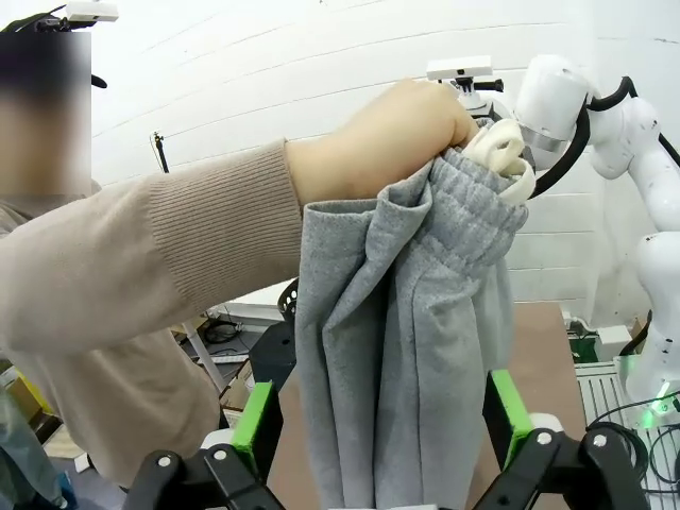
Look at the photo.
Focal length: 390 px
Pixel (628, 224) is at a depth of 1.43m.
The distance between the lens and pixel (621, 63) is 1.21m.
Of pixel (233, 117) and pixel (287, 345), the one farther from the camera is pixel (233, 117).
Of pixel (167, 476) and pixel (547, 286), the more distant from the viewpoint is pixel (547, 286).
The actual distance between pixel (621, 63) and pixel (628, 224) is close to 0.75m.
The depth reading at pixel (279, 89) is 1.76m.
